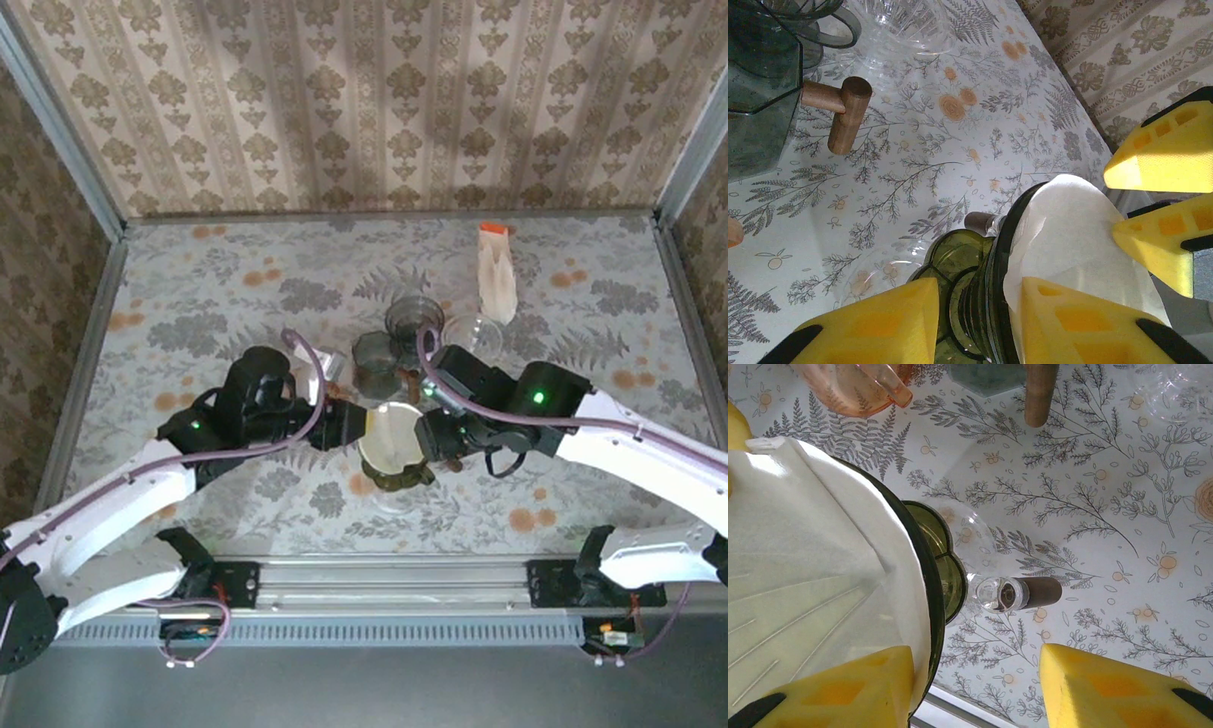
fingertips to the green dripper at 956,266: 79 millimeters.
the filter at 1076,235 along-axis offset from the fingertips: 51 millimeters.
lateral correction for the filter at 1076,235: Right.
